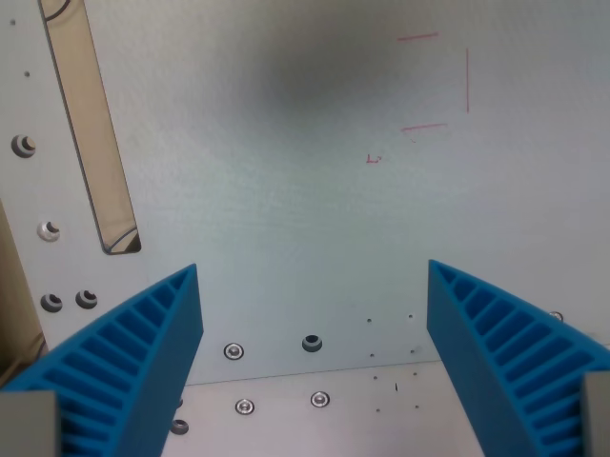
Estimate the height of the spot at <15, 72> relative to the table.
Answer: About 0.0 cm.
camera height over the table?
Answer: About 44.0 cm.
